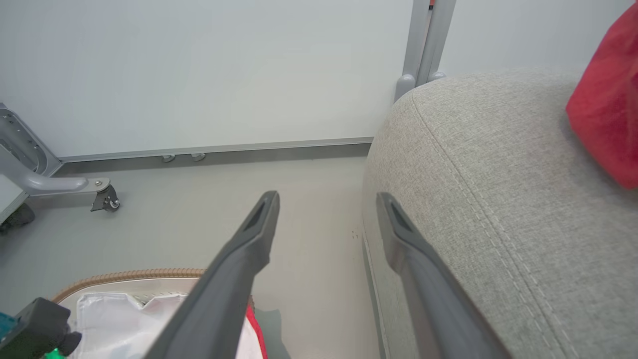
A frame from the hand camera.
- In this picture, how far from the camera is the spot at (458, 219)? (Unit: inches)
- 6.6 in
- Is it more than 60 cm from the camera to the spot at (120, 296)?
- No
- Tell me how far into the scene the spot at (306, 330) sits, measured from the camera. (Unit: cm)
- 39.6 cm
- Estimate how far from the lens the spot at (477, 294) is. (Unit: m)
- 0.139 m
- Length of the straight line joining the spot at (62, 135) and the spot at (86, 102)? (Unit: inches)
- 6.0 in
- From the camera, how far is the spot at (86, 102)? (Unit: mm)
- 549 mm
